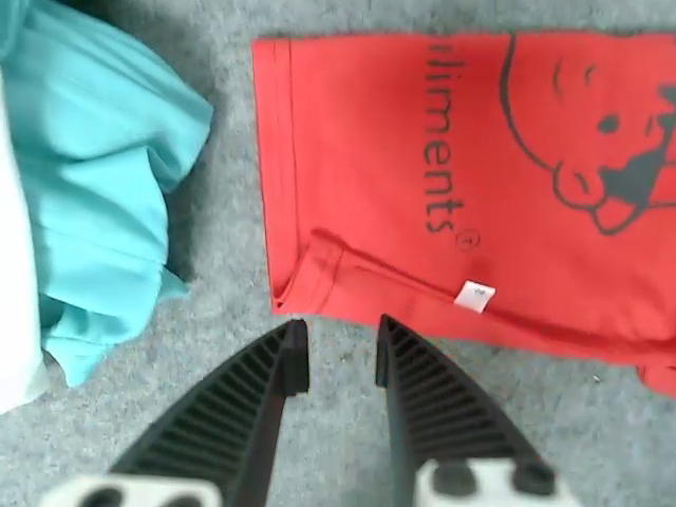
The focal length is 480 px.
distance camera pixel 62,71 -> 17.4 centimetres
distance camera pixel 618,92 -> 22.2 centimetres
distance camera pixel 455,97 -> 22.0 centimetres
